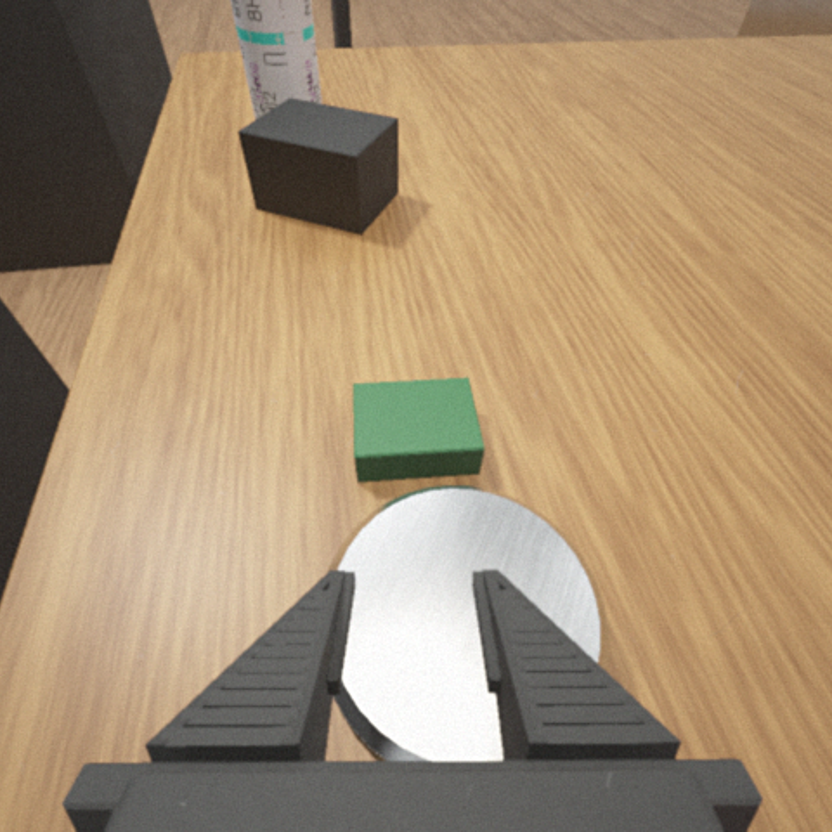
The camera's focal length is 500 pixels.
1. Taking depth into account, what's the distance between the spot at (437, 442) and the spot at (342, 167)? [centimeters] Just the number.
19.5
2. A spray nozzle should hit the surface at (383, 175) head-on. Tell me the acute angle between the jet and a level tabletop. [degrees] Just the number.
0
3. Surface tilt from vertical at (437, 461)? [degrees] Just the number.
0
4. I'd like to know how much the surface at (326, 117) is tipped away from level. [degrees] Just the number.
0
